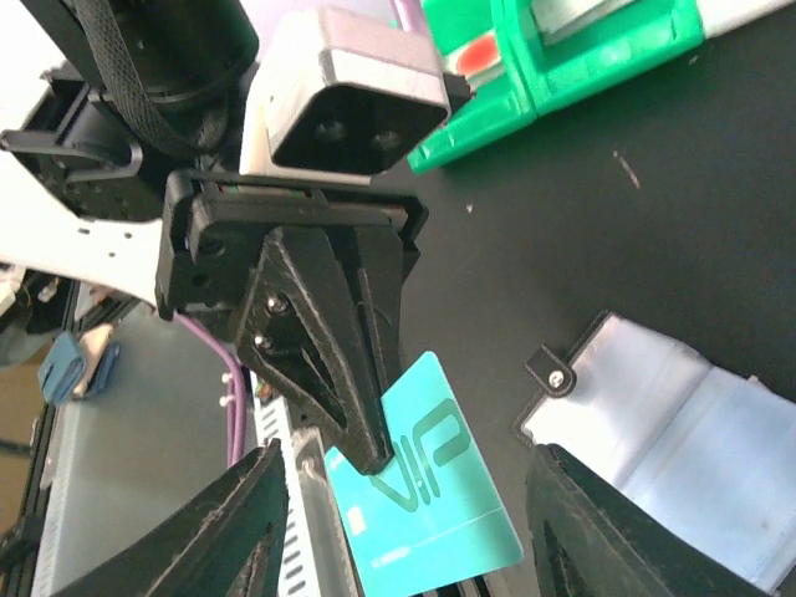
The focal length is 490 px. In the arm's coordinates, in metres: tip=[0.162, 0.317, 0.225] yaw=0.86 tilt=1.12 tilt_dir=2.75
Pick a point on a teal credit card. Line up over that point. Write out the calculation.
Teal credit card: at (427, 522)
Going straight down, the gripper lands at: (473, 495)
Gap right in the picture ≈ -0.020 m
Gap up in the picture ≈ -0.003 m
Picture right, in the arm's axes = (cos(yaw), sin(yaw)) = (cos(0.86), sin(0.86)) = (0.652, 0.758)
Picture up, in the arm's axes = (-sin(yaw), cos(yaw)) = (-0.758, 0.652)
Move = gap right × picture right + gap up × picture up = -0.020 × (0.652, 0.758) + (-0.003) × (-0.758, 0.652) = (-0.011, -0.017) m
Goal = tip + move = (0.162, 0.317) + (-0.011, -0.017) = (0.151, 0.300) m
Distance to move = √((-0.011)² + (-0.017)²) = 0.02025 m
Already lined up (within 0.02 m)? 0.02025 ≥ 0.02, so no
